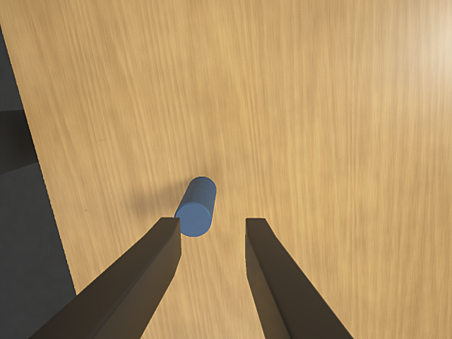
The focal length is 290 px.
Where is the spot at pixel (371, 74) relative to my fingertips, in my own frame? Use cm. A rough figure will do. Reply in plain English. The gripper-frame move from the fingertips to the spot at pixel (371, 74) is 14 centimeters to the right, 8 centimeters up and 18 centimeters forward.
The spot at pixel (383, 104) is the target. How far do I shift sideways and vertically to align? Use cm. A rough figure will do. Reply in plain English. To center the spot at pixel (383, 104) on the tool axis, the gripper moves 15 centimeters to the right and 5 centimeters up.
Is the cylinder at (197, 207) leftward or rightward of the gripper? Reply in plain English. Measured against the claw, the cylinder at (197, 207) lies left.
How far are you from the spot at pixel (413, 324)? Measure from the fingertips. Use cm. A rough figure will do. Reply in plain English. Straight-line range from the fingertips to the spot at pixel (413, 324): 34 centimeters.
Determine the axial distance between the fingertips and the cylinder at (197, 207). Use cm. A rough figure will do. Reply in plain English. Ignoring sideways offset, the cylinder at (197, 207) is ahead of the fingertips along the tool axis by 10 centimeters.
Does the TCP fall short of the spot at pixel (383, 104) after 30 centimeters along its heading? nope
